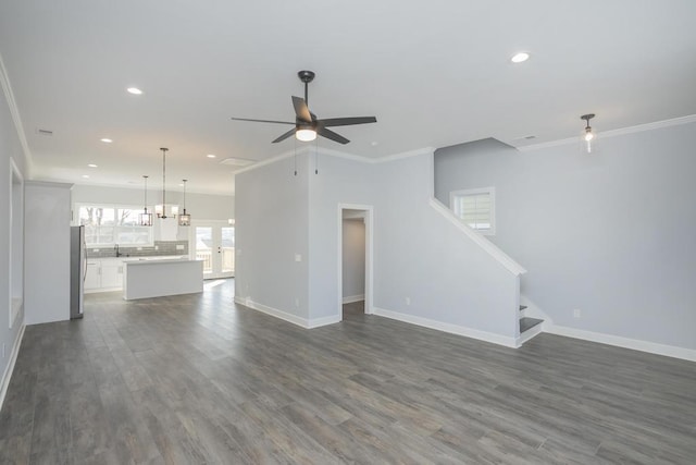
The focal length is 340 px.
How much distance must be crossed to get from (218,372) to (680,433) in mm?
4145

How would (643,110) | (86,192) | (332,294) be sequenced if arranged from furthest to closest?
(86,192) > (332,294) > (643,110)

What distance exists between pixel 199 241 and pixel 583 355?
10.7 meters

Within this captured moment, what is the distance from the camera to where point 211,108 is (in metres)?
3.81

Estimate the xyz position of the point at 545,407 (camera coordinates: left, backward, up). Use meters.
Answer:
(-1.75, -3.04, -1.55)

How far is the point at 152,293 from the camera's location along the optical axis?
8.12 metres

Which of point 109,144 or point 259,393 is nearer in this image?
point 259,393

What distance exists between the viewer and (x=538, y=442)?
2539 millimetres

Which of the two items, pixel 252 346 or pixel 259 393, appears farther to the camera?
pixel 252 346

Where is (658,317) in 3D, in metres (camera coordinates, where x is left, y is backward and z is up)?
(-3.98, -4.40, -1.09)

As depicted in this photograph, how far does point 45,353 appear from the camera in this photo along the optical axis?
4363 mm

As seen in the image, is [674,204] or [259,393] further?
[674,204]

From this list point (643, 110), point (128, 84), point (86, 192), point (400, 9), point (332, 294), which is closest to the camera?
point (400, 9)

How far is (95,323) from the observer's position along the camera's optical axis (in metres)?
5.82

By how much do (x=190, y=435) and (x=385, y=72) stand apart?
10.9ft

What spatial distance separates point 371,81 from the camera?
3154 millimetres

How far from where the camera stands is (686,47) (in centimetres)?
259

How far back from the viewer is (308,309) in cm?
558

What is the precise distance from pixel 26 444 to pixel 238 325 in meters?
3.26

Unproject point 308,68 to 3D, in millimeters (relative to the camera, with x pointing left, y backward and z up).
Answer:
(336, -2906, 1389)

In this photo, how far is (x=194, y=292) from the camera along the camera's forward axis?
8703 millimetres

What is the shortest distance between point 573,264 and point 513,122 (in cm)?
236

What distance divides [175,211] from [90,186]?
11.6 feet
